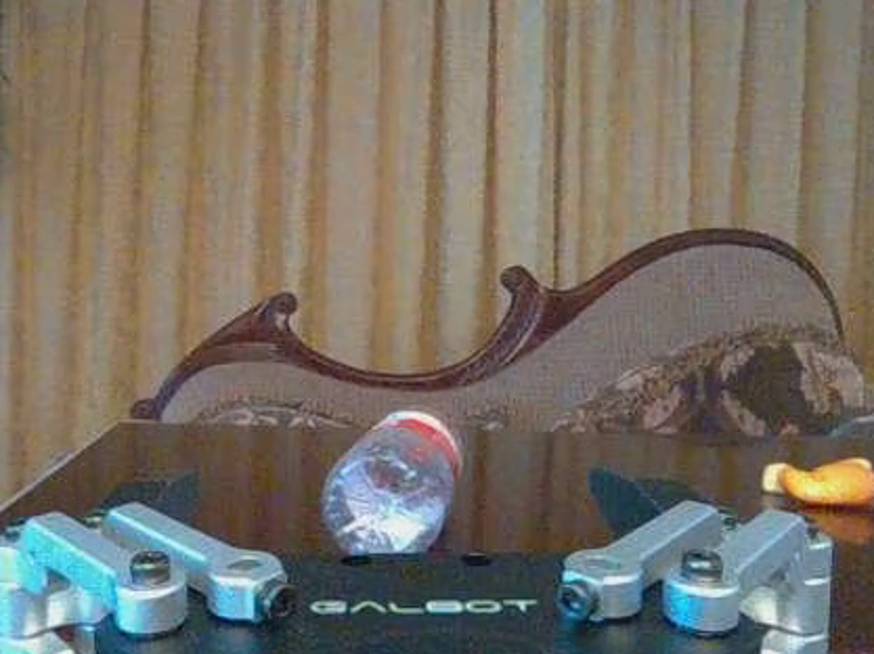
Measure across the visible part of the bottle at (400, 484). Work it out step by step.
Real size ≈ 7.0 cm
Endpoints: (325, 484), (453, 484)
Size in pixels = 453 - 325 = 128 px
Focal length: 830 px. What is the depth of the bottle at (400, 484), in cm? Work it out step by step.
Distance from the camera = focal length · real size / size in pixels = 830 · 7.0 / 128 = 45.4 cm
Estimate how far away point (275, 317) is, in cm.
197.1
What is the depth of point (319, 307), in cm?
249.8
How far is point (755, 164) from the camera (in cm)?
257.9
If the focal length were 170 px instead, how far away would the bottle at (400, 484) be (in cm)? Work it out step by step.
Distance from the camera = focal length · real size / size in pixels = 170 · 7.0 / 128 = 9.3 cm
